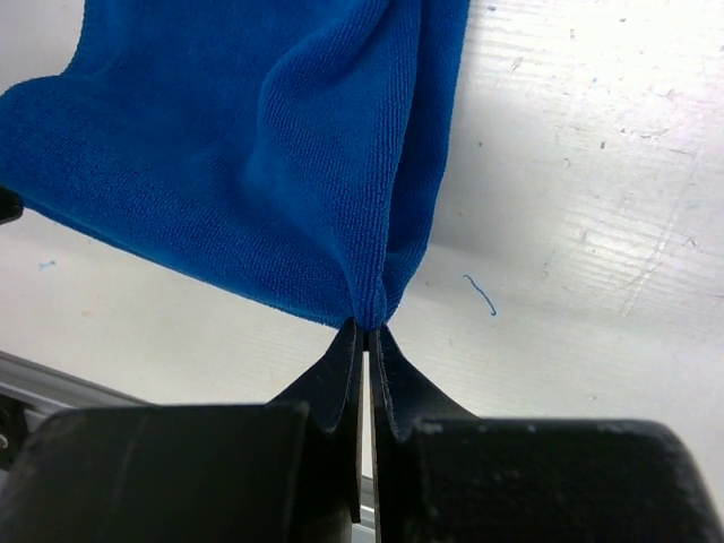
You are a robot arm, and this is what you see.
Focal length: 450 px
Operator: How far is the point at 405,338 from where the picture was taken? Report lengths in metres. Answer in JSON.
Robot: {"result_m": 0.224}
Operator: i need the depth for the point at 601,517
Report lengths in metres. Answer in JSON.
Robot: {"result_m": 0.029}
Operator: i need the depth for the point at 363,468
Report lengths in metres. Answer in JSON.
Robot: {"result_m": 0.109}
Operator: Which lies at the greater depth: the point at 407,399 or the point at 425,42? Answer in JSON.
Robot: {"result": "point at 425,42"}
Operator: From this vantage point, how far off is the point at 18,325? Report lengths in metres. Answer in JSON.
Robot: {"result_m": 0.299}
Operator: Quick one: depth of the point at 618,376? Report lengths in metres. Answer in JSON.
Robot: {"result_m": 0.202}
